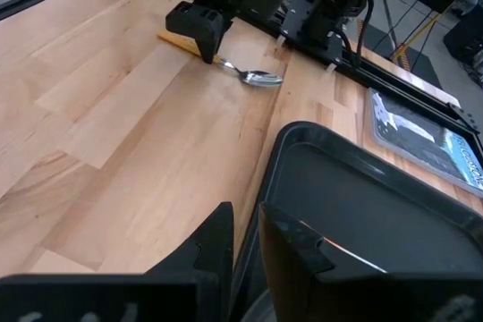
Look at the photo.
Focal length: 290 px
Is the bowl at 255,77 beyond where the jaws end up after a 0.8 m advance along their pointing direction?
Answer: no
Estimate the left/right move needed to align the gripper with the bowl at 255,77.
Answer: 0.039 m to the right
